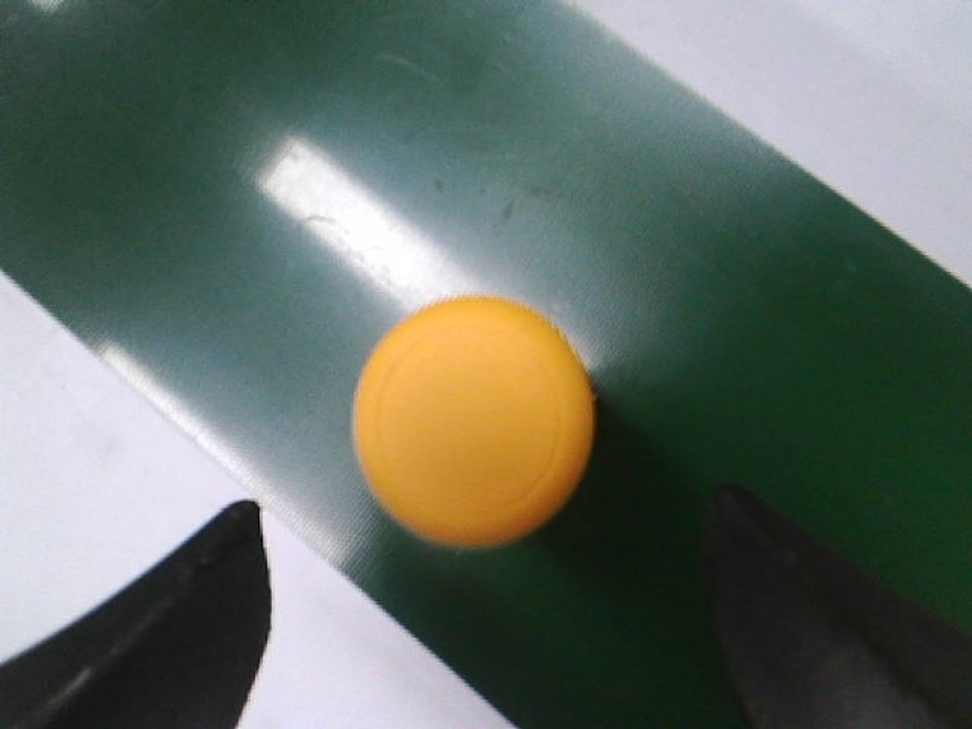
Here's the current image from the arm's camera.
The picture puts the yellow button at a depth of 113 mm.
The yellow button is roughly 38 mm across.
